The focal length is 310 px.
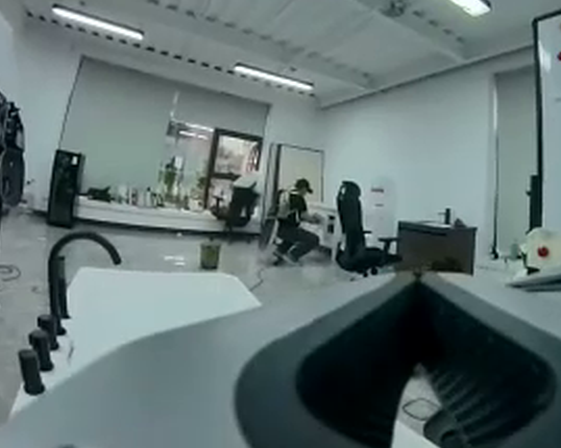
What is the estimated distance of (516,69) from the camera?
8.040ft

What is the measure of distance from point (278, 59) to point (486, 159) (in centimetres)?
298.6

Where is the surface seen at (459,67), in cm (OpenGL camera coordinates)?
(211.0, 188.9, -310.1)

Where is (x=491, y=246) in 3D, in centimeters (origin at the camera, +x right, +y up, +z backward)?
(214.4, -36.4, -290.4)

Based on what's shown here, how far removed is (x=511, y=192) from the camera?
2674mm

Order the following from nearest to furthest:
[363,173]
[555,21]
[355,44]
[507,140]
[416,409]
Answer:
[555,21]
[416,409]
[507,140]
[355,44]
[363,173]

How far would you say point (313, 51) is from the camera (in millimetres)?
3898

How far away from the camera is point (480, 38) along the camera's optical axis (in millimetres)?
2503

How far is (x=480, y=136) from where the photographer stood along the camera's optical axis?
292.4cm

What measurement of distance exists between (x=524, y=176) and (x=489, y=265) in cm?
102.8

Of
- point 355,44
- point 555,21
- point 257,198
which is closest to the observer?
point 555,21

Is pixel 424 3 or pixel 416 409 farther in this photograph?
pixel 424 3

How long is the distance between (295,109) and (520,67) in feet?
12.14

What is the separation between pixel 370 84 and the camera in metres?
4.28

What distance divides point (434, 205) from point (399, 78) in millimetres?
1852

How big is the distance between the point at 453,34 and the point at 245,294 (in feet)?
10.43

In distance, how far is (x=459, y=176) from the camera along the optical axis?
3.23 meters

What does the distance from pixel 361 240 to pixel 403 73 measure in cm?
247.1

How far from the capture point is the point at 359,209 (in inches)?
114.16

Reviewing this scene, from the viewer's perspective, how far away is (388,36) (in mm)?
3020

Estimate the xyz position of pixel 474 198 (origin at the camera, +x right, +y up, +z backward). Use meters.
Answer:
(2.085, 0.185, -3.059)

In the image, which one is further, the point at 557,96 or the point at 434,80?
the point at 434,80

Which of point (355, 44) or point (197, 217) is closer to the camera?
point (355, 44)
